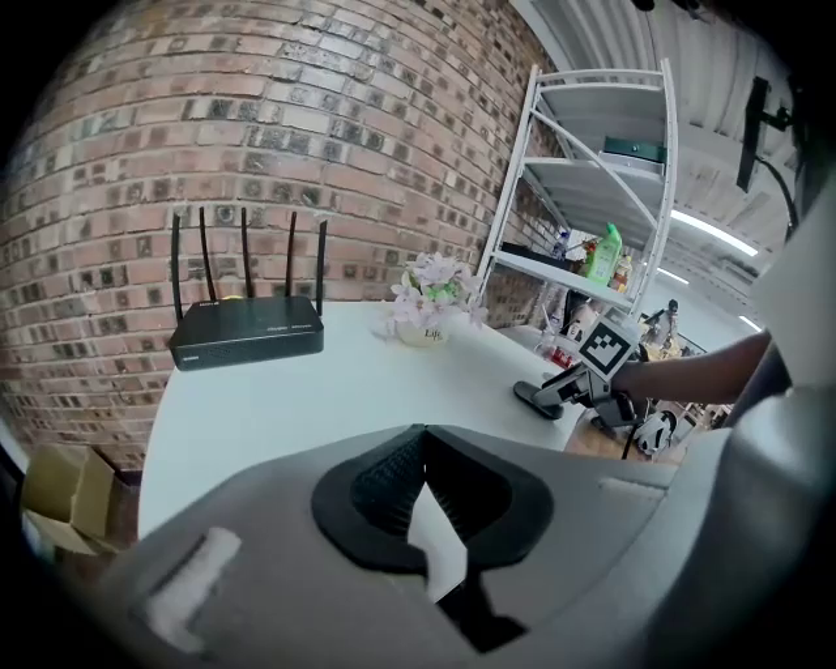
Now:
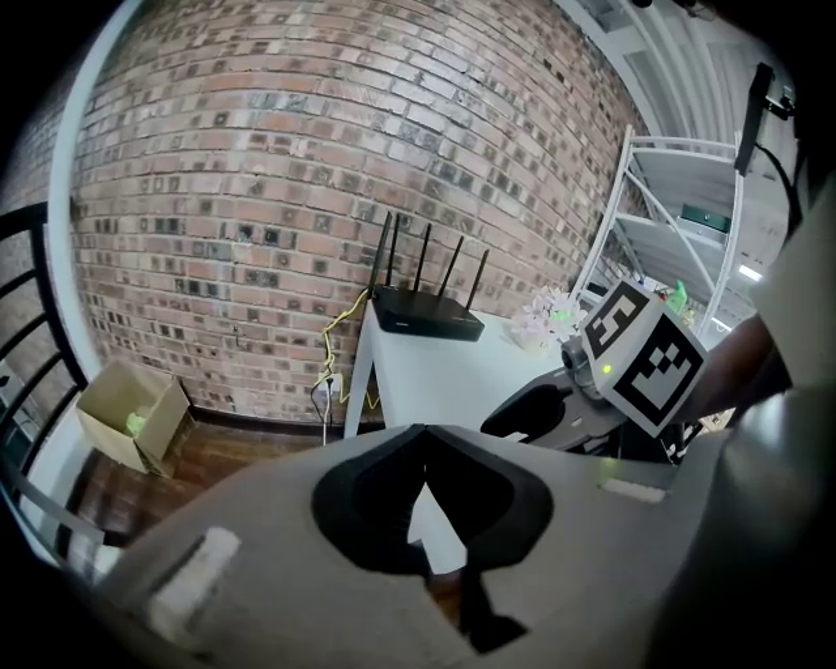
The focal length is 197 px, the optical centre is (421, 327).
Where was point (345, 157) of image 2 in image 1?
[153, 163]
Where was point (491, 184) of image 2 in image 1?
[337, 139]
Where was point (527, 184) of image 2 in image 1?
[392, 132]
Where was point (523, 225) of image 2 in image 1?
[395, 183]
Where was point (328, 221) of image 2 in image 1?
[148, 242]
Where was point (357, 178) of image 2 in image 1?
[166, 182]
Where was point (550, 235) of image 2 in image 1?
[439, 192]
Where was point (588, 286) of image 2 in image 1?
[502, 247]
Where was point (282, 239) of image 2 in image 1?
[116, 277]
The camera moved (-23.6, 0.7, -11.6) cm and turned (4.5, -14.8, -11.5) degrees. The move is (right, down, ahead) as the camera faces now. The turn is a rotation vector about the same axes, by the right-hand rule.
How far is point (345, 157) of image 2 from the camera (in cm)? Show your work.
Same point in image 1: (153, 163)
Lens distortion: too large to triangulate
Estimated depth: about 39.2 cm
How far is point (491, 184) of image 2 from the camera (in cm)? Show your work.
Same point in image 1: (337, 139)
Lens distortion: too large to triangulate
Estimated depth: about 52.8 cm
